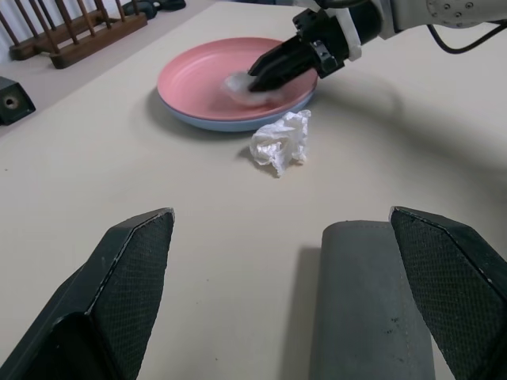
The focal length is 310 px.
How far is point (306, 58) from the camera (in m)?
0.315
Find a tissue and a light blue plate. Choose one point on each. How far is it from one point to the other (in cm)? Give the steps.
Tissue: at (279, 142), depth: about 29.7 cm
Light blue plate: at (242, 126), depth: about 32.1 cm
Difference in the image plane: about 4.2 cm
Depth difference = 32.1 - 29.7 = 2.4 cm
Distance = sqrt(difference in the image plane^2 + depth difference^2) = sqrt(4.2^2 + 2.4^2) = 4.8 cm
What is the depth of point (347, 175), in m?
0.277
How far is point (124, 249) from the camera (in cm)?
6.9
